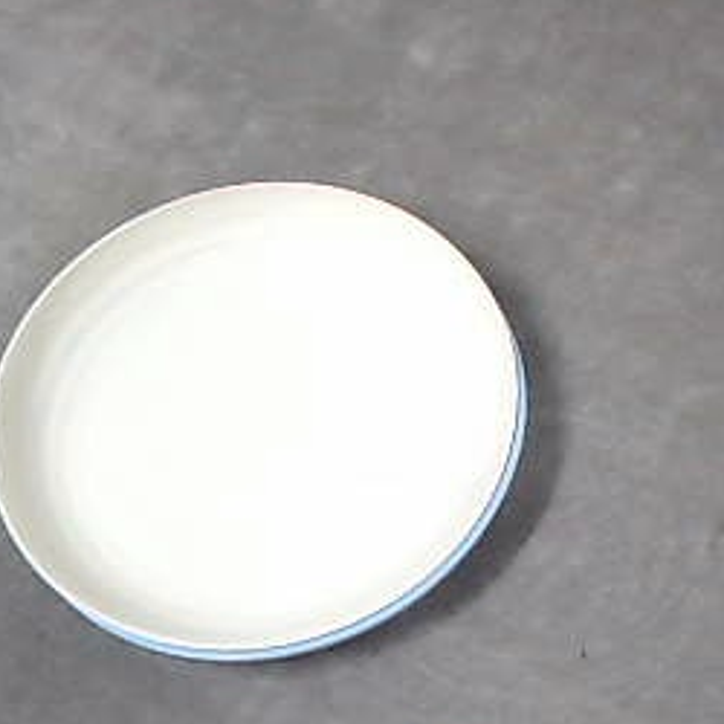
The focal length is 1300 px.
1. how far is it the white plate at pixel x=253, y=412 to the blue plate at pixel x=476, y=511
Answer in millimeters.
Roughly 103mm.
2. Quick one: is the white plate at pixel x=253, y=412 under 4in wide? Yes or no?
No.
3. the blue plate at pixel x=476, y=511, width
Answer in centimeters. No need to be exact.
Roughly 20cm.
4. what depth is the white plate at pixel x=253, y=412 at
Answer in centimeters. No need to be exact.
Roughly 51cm.
